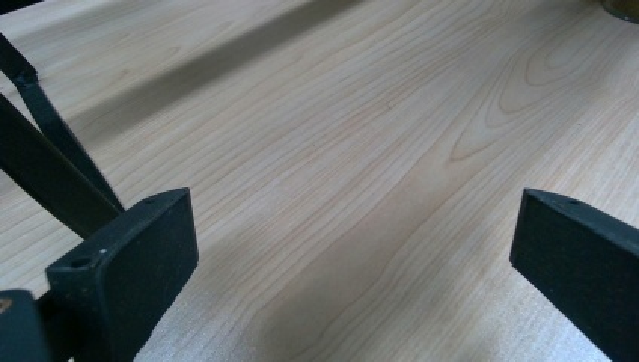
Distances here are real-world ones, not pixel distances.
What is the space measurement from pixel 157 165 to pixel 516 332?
17.1cm

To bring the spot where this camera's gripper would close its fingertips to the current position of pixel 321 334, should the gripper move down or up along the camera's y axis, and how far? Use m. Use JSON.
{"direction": "down", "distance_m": 0.044}

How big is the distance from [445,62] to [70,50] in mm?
294

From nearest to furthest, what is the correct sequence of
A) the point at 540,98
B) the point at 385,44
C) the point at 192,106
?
the point at 540,98 < the point at 192,106 < the point at 385,44

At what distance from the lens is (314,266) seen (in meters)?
0.126

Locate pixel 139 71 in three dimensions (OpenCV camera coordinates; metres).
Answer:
(-0.130, -0.079, 0.234)

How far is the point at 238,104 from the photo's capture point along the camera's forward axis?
0.644 feet

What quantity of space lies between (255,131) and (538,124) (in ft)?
0.473

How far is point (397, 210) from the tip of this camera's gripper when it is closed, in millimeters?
34

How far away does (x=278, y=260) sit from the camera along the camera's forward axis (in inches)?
5.07

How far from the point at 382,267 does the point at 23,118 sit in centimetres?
12.4

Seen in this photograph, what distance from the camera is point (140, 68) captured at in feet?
0.778

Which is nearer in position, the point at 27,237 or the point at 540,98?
the point at 27,237

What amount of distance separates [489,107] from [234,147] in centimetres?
13.6

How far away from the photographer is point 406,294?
0.115 meters

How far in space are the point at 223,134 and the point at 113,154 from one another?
61mm

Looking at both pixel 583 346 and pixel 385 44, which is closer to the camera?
pixel 583 346

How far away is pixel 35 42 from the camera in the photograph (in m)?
0.283

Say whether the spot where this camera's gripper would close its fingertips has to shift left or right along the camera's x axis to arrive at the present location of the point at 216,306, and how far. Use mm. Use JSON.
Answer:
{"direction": "left", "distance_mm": 47}

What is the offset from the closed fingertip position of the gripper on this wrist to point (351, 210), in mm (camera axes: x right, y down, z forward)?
(4, 5, 27)

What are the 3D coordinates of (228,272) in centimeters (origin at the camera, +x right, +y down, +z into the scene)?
(-3.6, 3.5, 12.7)

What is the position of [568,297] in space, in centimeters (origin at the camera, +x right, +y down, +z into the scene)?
(5.6, 2.6, 7.2)

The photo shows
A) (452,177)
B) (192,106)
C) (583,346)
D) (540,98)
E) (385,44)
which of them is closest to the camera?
(583,346)

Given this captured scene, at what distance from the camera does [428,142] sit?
0.526 ft

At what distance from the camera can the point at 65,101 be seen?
0.219 m

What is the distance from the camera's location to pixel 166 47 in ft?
0.832
